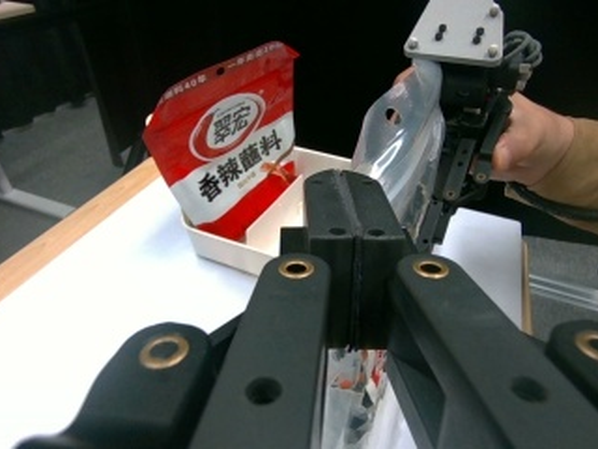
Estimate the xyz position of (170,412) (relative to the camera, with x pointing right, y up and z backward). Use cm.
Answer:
(-1.6, -2.3, -5.0)

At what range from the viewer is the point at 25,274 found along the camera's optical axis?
1.559ft

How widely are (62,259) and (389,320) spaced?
0.486 metres

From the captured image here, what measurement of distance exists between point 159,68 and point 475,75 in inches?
50.31

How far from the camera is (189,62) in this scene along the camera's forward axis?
1.250 meters

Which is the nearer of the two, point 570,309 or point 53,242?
point 53,242

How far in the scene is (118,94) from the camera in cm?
141.5

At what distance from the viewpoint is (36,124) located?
7.516 feet

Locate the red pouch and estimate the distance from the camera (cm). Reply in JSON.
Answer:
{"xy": [228, 141], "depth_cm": 40.8}

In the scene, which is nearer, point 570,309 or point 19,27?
point 19,27

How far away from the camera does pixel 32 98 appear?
2232mm

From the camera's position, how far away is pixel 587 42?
787 millimetres

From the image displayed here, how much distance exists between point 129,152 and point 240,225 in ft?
4.245

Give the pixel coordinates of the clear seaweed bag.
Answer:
[397,141]

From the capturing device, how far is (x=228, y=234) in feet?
1.466

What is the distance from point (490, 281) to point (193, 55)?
110.1cm

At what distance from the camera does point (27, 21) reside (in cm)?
114.2

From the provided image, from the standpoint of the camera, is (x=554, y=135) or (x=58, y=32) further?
(x=58, y=32)

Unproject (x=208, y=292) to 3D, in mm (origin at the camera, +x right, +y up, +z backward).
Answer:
(-96, -73, -434)
